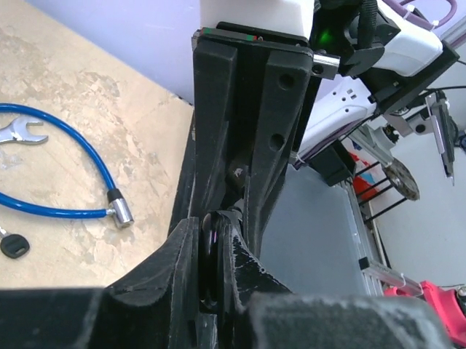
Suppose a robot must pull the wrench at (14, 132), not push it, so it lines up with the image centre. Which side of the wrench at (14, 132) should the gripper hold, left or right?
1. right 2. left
1
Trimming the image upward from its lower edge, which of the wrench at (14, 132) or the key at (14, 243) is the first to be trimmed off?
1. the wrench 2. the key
2
